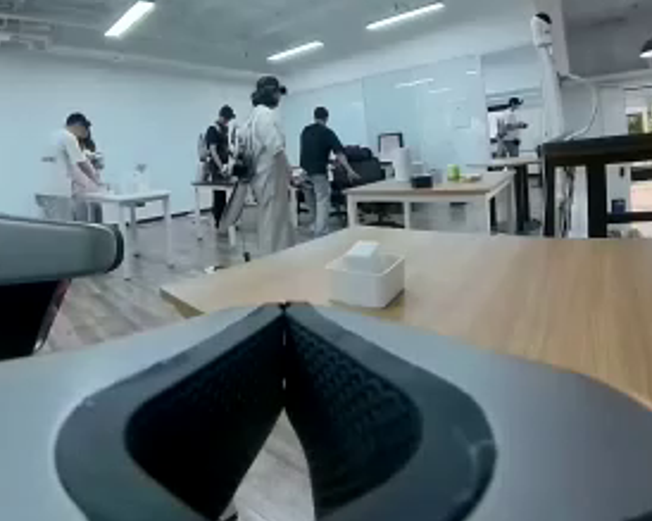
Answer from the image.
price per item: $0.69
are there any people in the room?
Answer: yes, several
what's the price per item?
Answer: the price per item is $0.69.
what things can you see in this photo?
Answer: people, tables, a white container, ceiling lights, a gripper
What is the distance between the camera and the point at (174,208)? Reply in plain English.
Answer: 576 centimetres, roughly.
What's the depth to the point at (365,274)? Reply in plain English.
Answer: 68 centimetres.
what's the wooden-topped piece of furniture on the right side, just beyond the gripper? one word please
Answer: table
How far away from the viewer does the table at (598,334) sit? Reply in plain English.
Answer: It's 51 centimetres away.
